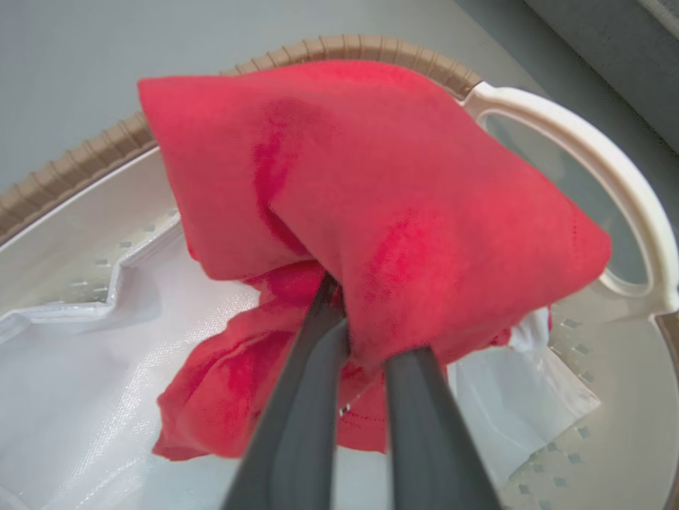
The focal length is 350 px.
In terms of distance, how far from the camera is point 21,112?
0.285m

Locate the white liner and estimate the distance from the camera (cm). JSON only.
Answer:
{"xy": [40, 382], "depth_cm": 15.5}

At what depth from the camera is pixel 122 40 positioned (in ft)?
1.007

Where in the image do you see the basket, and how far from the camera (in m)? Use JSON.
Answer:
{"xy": [578, 142], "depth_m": 0.118}

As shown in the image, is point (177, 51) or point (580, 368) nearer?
point (580, 368)

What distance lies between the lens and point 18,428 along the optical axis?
0.150 m

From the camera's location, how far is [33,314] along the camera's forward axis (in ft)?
0.450

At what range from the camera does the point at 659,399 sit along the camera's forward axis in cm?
13.7

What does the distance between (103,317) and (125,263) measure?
2.8 cm

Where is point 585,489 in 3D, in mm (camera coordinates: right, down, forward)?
(113, 108, 151)

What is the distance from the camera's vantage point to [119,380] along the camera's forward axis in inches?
7.17

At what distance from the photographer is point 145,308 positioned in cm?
17.7

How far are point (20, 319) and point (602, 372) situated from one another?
25.8 cm

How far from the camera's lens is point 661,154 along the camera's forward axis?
0.321 metres

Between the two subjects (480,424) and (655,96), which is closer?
(480,424)

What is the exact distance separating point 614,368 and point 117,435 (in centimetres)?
25.0

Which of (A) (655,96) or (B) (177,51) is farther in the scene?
(B) (177,51)

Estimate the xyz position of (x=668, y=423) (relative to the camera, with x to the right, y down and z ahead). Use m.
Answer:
(0.136, 0.070, 0.133)

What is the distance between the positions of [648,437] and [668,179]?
1.016ft
